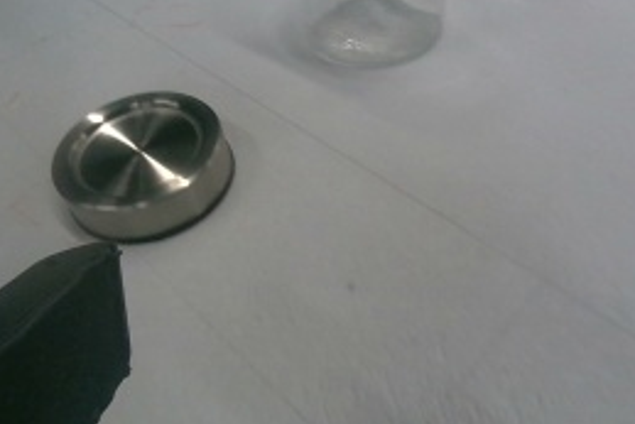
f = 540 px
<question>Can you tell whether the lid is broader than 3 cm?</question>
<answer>Yes</answer>
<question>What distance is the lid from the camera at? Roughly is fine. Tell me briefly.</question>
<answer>22 cm or so.</answer>
